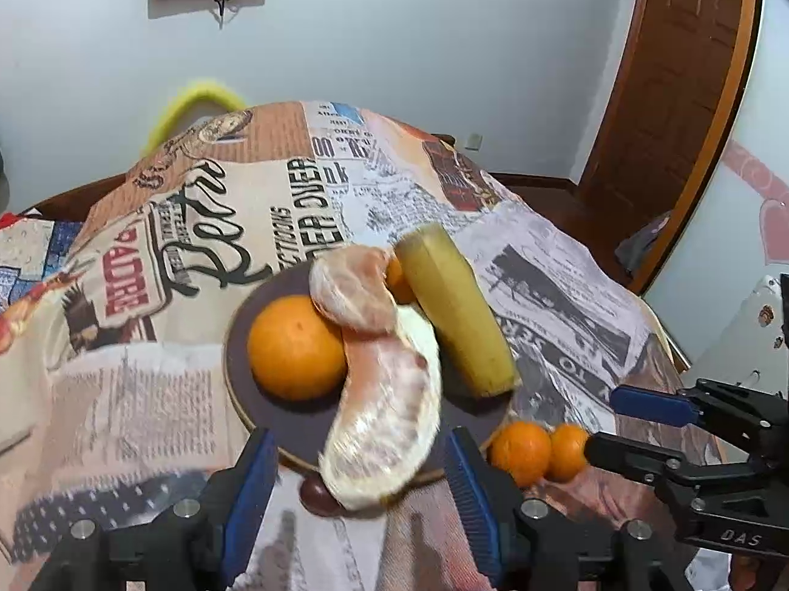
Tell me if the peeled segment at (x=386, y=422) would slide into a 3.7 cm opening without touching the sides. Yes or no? No.
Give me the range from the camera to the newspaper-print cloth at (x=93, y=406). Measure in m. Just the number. 0.191
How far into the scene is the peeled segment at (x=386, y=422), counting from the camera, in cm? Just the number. 17.8
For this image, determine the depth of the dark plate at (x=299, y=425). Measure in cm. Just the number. 20.8
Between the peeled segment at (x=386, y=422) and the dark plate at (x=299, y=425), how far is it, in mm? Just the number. 57
